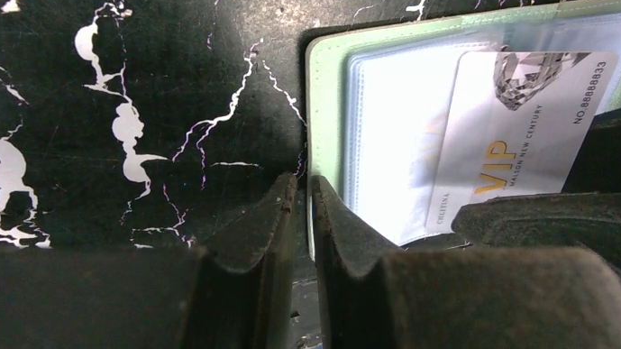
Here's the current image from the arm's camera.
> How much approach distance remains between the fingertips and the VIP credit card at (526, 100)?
About 1.9cm
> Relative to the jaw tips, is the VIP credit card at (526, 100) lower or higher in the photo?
Higher
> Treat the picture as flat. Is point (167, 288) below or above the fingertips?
Below
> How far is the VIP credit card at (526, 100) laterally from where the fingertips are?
Right: 8.2cm
